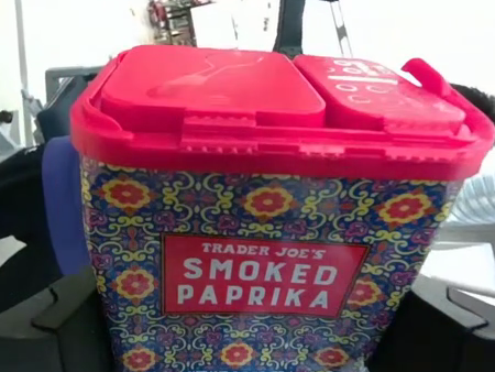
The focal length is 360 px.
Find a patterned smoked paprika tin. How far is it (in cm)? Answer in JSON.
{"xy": [276, 167], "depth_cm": 4.9}
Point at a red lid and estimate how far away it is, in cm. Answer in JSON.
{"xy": [184, 108], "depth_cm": 4.9}
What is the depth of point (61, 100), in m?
1.383
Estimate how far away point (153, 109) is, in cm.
4.9
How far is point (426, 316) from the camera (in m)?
0.067
